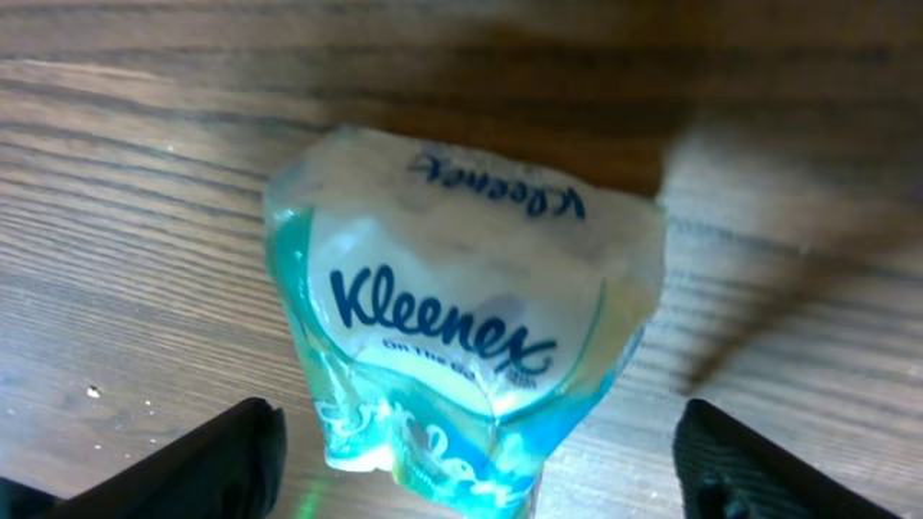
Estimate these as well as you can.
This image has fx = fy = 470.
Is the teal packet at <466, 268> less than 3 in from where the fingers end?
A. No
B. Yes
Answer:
B
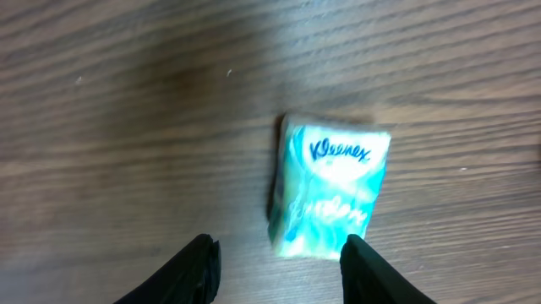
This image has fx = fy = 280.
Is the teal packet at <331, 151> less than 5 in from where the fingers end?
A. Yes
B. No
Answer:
A
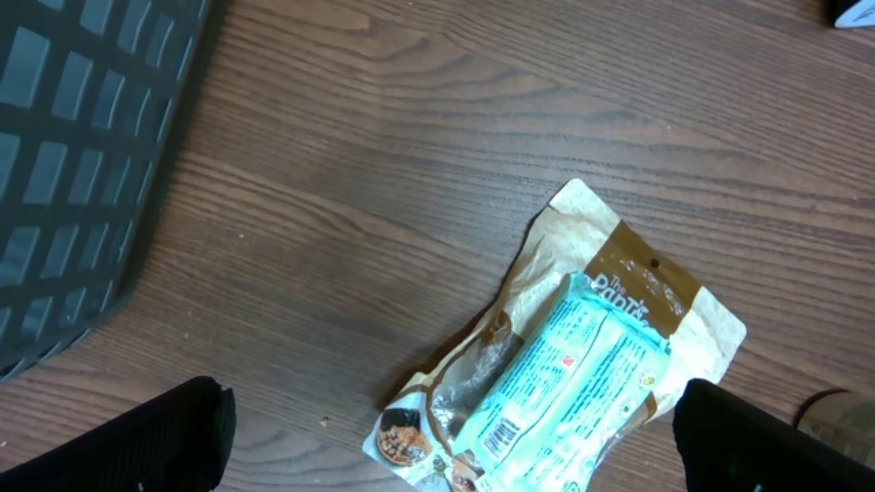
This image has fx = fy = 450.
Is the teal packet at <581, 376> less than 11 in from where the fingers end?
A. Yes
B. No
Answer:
A
